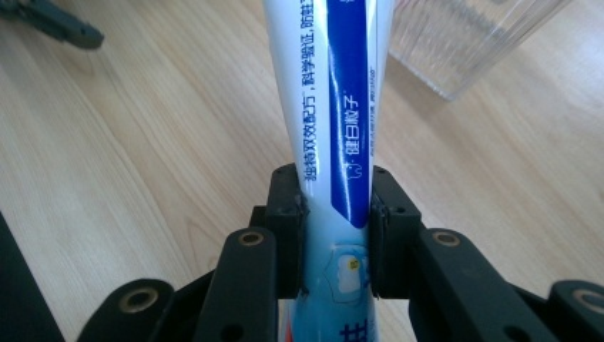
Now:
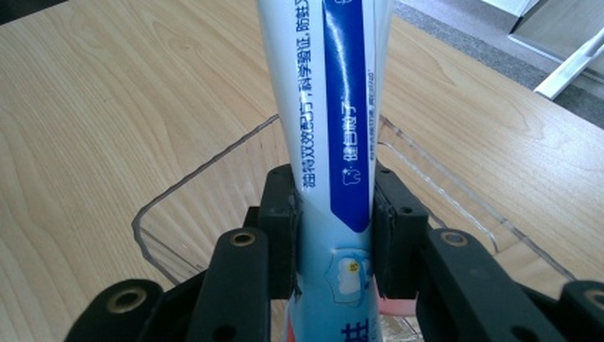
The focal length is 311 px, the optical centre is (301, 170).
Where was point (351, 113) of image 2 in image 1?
moved
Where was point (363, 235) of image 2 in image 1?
moved
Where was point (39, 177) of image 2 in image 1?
out of view
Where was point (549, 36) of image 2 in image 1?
out of view
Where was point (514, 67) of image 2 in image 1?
out of view
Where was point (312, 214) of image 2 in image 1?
moved
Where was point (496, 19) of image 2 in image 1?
out of view
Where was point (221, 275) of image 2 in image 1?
on the gripper
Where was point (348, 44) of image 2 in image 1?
moved
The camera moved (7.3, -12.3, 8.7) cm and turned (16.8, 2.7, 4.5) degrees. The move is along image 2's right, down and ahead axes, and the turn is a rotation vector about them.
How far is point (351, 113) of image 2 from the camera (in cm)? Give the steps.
In image 1: it moved, so can't triangulate
Depth by eye ~ 7.7 cm
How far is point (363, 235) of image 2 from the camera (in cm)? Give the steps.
In image 1: it moved, so can't triangulate
Depth by eye ~ 8.3 cm
